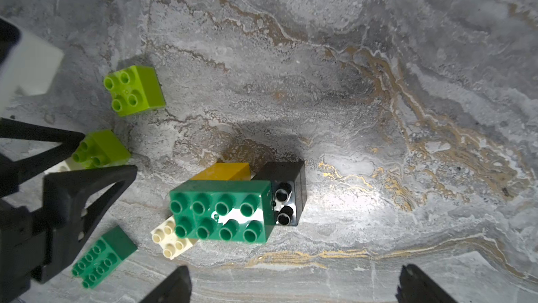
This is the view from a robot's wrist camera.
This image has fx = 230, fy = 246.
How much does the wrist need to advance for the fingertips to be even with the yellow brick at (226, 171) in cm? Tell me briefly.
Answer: 8.7 centimeters.
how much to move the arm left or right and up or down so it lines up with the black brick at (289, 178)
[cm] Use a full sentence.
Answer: Move the gripper 0.8 centimeters to the left and 0.2 centimeters up.
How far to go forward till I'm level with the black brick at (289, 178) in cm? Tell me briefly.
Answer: Roughly 6.7 centimeters ahead of the tips.
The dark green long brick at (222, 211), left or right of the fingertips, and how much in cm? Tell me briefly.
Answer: It's 4.7 centimeters to the left.
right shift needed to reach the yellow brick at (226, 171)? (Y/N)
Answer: N
